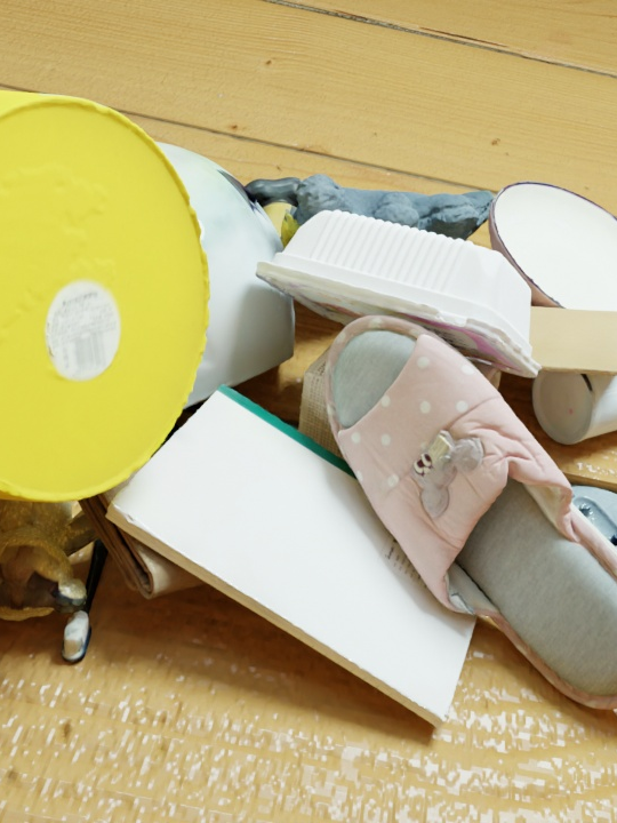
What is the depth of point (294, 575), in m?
0.601
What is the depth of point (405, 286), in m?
0.661
